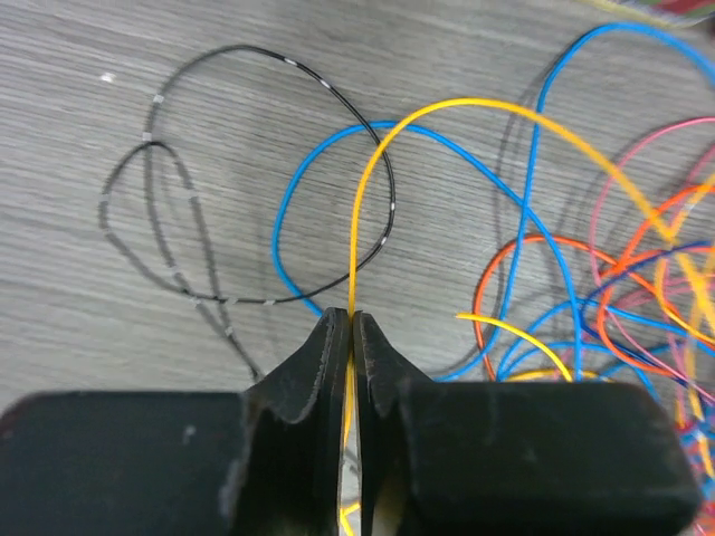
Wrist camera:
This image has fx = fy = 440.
estimated 3D distance, the surface at (x=618, y=317) to the surface at (x=94, y=267): 20.1 cm
estimated 3D distance, the surface at (x=617, y=278) to the surface at (x=99, y=284): 19.2 cm
estimated 3D distance, the surface at (x=76, y=206) to the surface at (x=532, y=302): 17.2 cm
depth reading for the surface at (x=618, y=317): 17.0 cm
